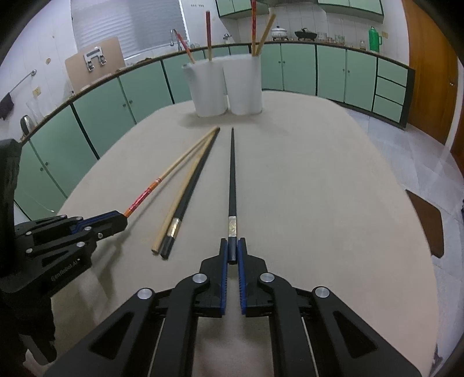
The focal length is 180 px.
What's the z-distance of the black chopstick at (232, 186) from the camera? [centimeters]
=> Maybe 17.2 centimeters.
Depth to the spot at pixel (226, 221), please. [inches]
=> Maybe 6.0 inches.
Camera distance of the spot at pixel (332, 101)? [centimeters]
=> Depth: 165.0 centimeters.
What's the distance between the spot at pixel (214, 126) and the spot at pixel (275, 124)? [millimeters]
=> It's about 107 millimeters.
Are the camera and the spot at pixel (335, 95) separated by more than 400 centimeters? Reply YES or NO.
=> NO
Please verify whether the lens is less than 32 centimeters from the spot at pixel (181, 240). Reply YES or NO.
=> YES
